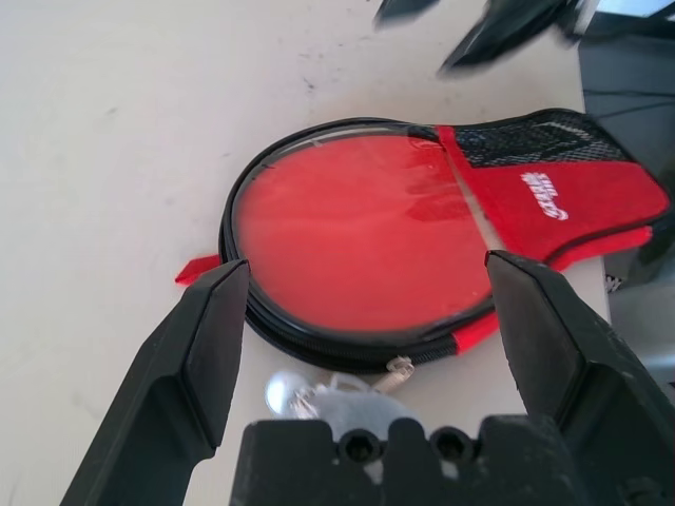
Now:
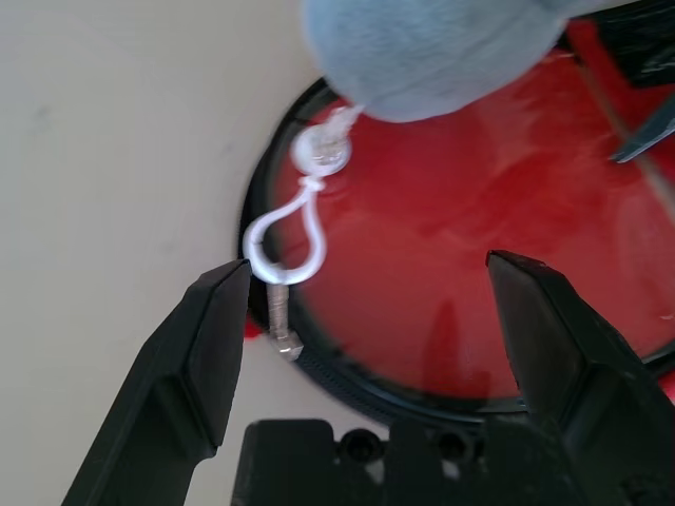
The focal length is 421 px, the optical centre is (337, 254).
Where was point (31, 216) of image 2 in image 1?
[63, 180]
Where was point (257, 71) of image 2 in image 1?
[240, 126]
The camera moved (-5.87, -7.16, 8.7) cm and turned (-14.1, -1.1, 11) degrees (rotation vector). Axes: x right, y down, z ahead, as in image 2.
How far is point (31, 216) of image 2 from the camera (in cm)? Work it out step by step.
In image 1: (63, 180)
Lens distortion: small
With the camera's turn undone = (63, 180) rotated by (14.1, 1.1, -11) degrees = (39, 126)
Disparity in y = 126 - 216 = -90 px
Pixels from centre = 126 - 254 = -128 px
Depth = (focal length * move down - pixels from centre * move ahead) / disparity = (421 * (-7.16) - (-128) * 8.7) / (-90) = (-3014.36 - (-1113.6)) / (-90) = -1900.76 / (-90) = 21.1 cm
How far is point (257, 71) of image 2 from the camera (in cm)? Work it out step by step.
In image 1: (240, 126)
Lens distortion: small
With the camera's turn undone = (240, 126) rotated by (14.1, 1.1, -11) degrees = (203, 26)
Disparity in x = 203 - 257 = -54 px
Pixels from centre = 203 - 337 = -134 px
Depth = (focal length * move right - pixels from centre * move ahead) / disparity = (421 * (-5.87) - (-134) * 8.7) / (-54) = (-2471.27 - (-1165.8)) / (-54) = -1305.47 / (-54) = 24.2 cm
